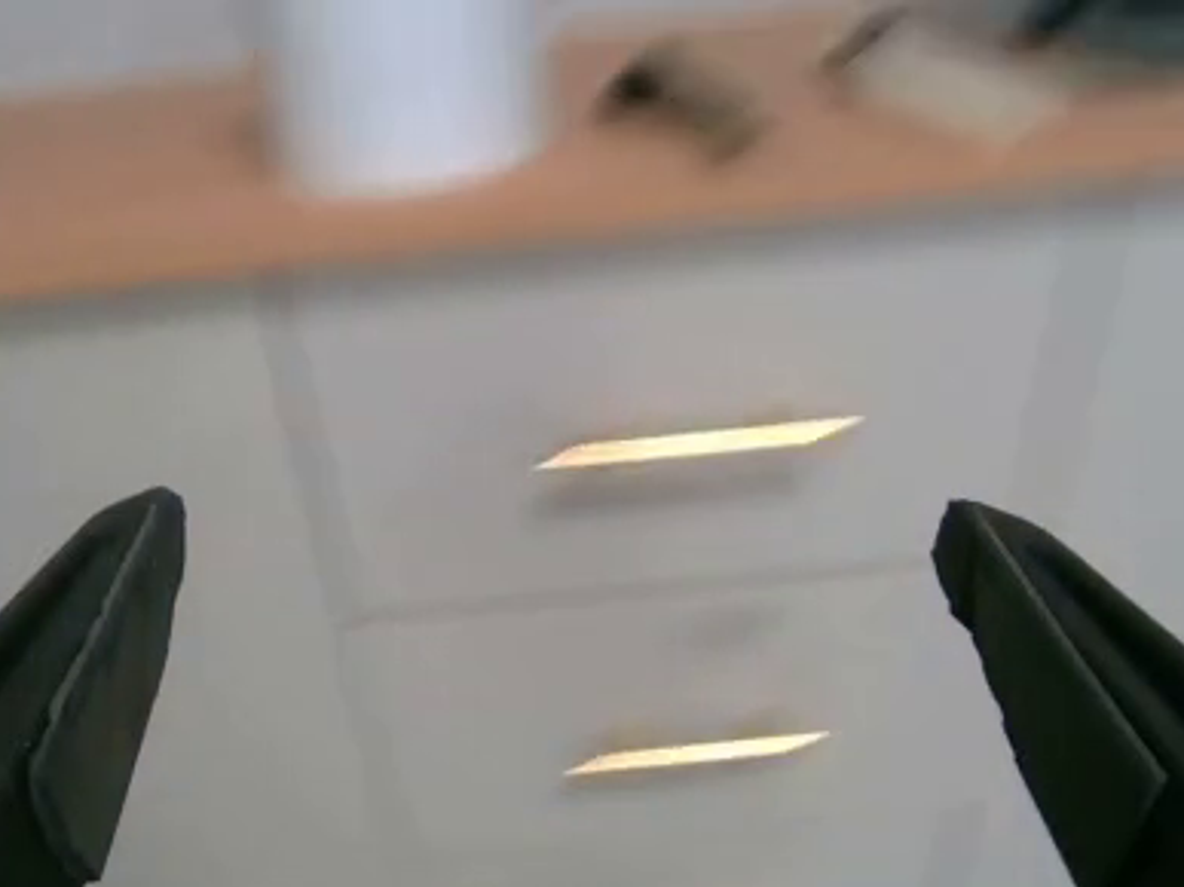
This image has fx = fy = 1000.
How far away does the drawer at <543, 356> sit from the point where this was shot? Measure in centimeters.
The depth is 49.7cm.
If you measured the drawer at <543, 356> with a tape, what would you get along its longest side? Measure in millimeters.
around 367mm
